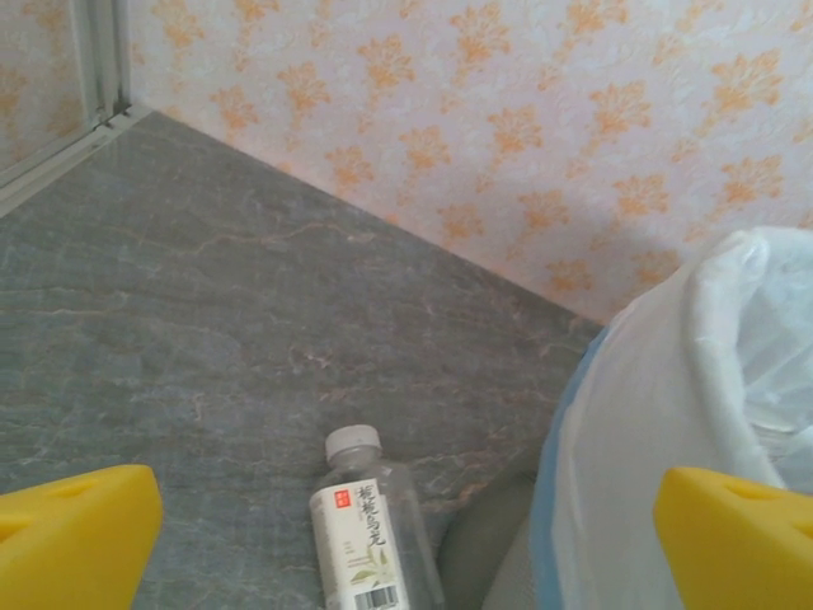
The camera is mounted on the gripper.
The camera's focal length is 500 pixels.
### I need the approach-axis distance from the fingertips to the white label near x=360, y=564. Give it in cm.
Around 14 cm forward.

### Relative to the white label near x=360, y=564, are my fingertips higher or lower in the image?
In the image, the fingertips appear higher than the white label near x=360, y=564.

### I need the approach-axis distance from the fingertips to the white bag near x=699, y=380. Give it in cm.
Around 7 cm forward.

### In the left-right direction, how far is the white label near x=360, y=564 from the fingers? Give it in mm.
Looks like 28 mm left.

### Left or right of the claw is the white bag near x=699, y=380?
Right, that's it.

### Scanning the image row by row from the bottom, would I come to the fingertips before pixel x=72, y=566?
No.

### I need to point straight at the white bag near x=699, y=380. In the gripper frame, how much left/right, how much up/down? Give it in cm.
Go 10 cm right and 2 cm down.

